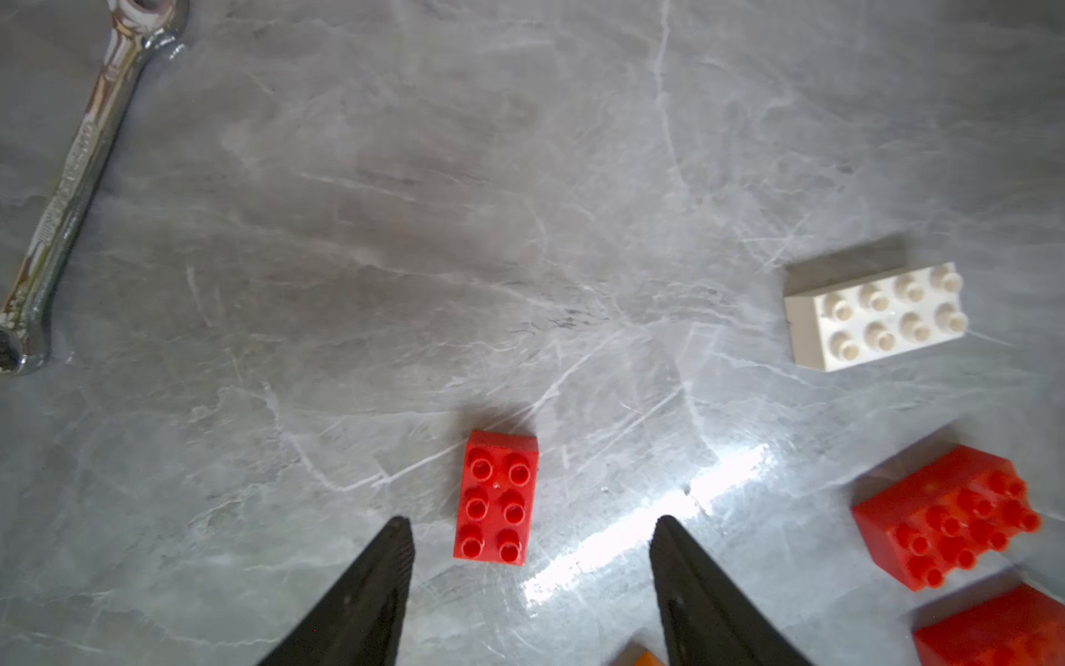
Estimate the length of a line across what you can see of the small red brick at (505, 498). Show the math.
True size ≈ 3.2 cm
Edges: (460, 493), (533, 502)
Size in the image = √((533 − 460)² + (502 − 493)²) = 74 px
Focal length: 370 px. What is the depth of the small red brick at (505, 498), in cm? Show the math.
Depth = focal length × true size / size in the image = 370 × 3.2 / 74 = 16.0 cm
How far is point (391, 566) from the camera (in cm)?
8.3
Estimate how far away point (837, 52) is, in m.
0.174
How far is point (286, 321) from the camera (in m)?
0.174
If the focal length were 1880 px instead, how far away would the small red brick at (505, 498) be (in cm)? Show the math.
Depth = focal length × true size / size in the image = 1880 × 3.2 / 74 = 81.3 cm
